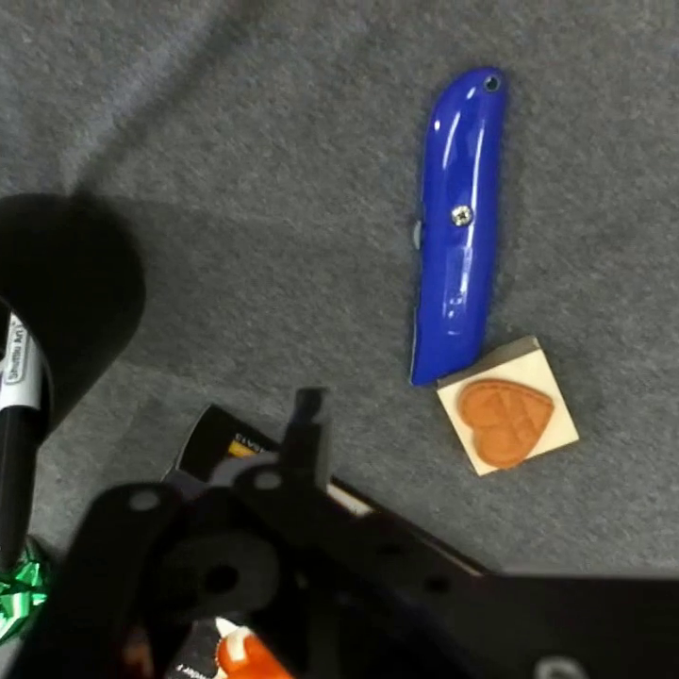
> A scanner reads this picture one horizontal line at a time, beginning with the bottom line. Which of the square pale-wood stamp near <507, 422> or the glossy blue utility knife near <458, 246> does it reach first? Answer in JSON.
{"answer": "the square pale-wood stamp"}
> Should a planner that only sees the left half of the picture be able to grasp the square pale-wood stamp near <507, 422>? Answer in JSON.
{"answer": "no"}
